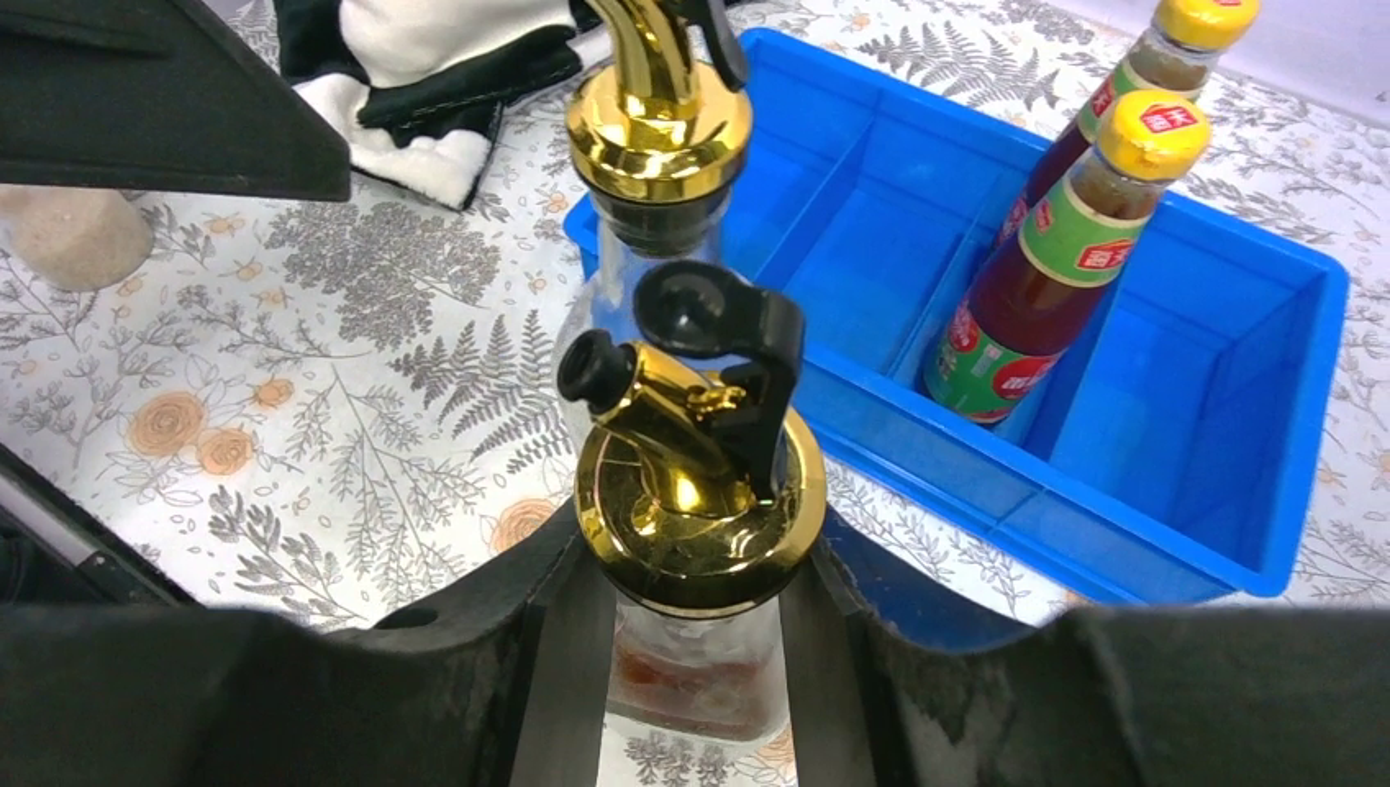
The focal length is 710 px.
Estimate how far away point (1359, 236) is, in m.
0.47
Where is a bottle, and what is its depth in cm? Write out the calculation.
Position in the image: (1044, 277)
Edges: (1024, 225), (1109, 282)
Apparent size = √((1109 - 1024)² + (282 - 225)²) = 102 px
Actual size ≈ 4.0 cm
Distance = focal length × actual size / apparent size = 710 × 4.0 / 102 = 27.8 cm
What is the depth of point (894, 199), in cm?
46.1
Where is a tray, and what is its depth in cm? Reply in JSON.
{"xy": [1136, 484], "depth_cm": 37.8}
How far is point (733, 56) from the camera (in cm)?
11.9
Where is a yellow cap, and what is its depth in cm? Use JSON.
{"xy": [1156, 130], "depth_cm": 23.0}
